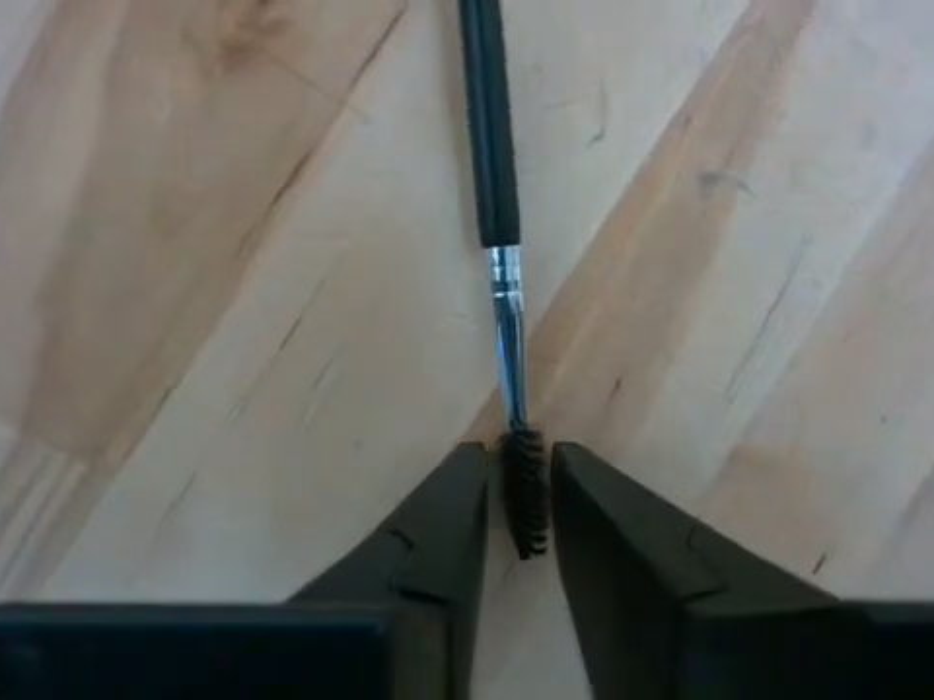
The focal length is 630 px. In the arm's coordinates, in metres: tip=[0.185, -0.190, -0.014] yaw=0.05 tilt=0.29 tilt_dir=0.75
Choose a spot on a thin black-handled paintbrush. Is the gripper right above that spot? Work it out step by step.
Thin black-handled paintbrush: pixel (493, 175)
Where the gripper would land: (520, 466)
Gap right in the image ≈ -0.005 m
Gap up in the image ≈ 0.049 m
Image right, in the arm's axes = (cos(yaw), sin(yaw)) = (cos(0.05), sin(0.05)) = (0.999, 0.050)
Image up, in the arm's axes = (-sin(yaw), cos(yaw)) = (-0.050, 0.999)
Move = gap right * image right + gap up * image up = -0.005 * (0.999, 0.050) + 0.049 * (-0.050, 0.999) = (-0.007, 0.049) m
New position = tip + move = (0.185, -0.190) + (-0.007, 0.049) = (0.178, -0.141) m
Length of the move = sqrt((-0.007)^2 + 0.049^2) = 0.049 m
Lined up (within 0.02 m)? 0.049 >= 0.02, so no
